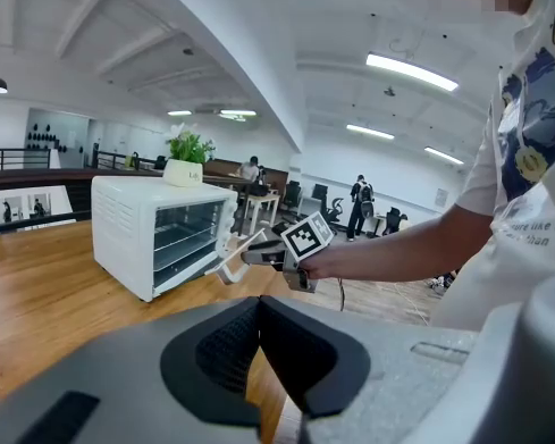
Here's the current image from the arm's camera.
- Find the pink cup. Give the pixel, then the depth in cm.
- Not visible
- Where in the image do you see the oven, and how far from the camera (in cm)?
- 143,233, 29 centimeters
